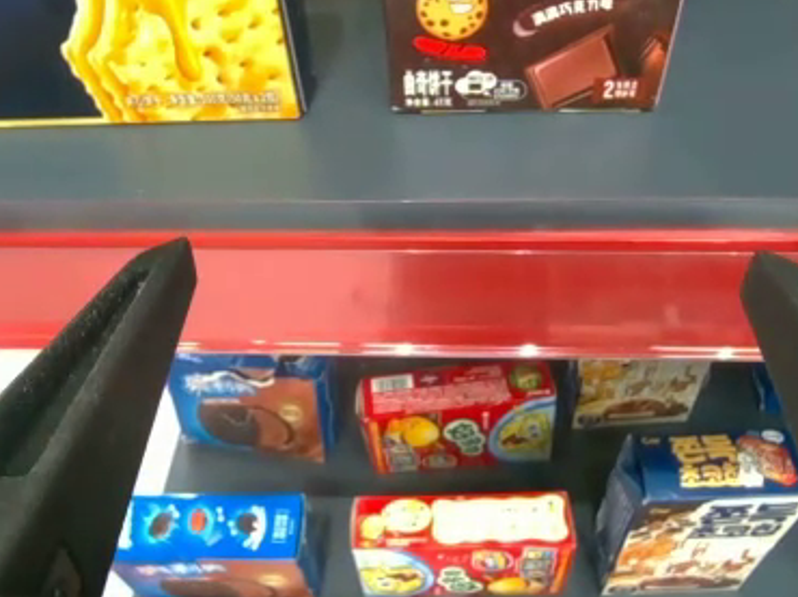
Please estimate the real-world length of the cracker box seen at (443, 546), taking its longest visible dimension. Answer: Approximately 13.8 cm
